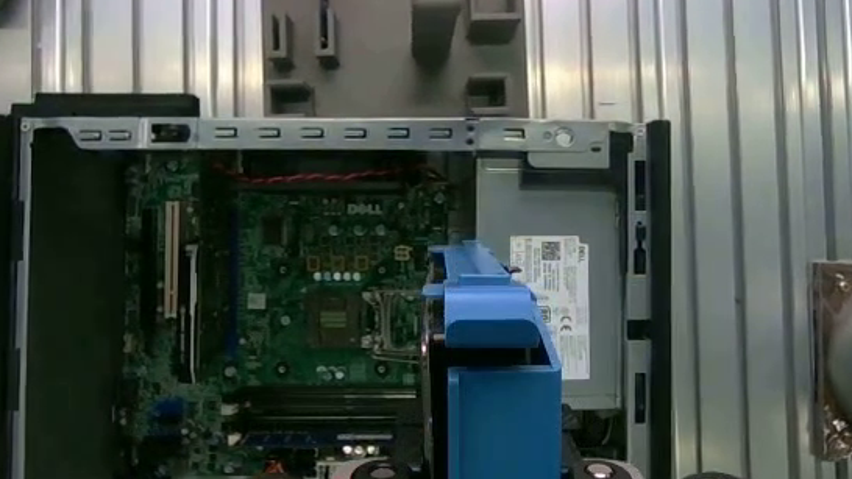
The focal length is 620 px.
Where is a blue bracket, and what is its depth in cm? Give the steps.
Location: (503, 408)
Opposite edges: (448, 383), (560, 371)
Apparent size = sqrt((560 - 448)^2 + (383 - 371)^2) = 113 px
True size: about 2.1 cm
Depth = focal length * true size / apparent size = 620 * 2.1 / 113 = 11.5 cm
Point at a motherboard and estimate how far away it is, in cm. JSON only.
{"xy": [275, 309], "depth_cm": 46.8}
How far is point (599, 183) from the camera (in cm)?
33.6
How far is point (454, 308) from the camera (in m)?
0.117
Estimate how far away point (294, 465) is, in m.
0.437
